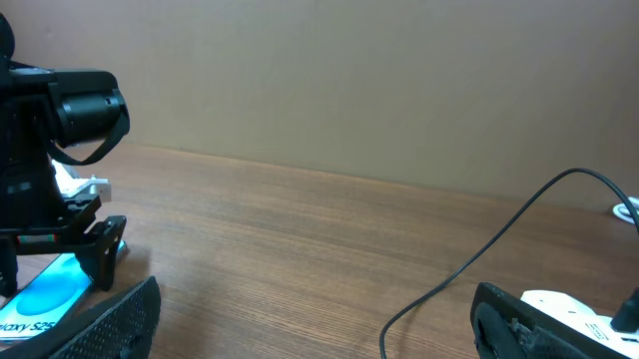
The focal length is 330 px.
measured fingertip distance to the phone at (34, 310) = 13.4 inches
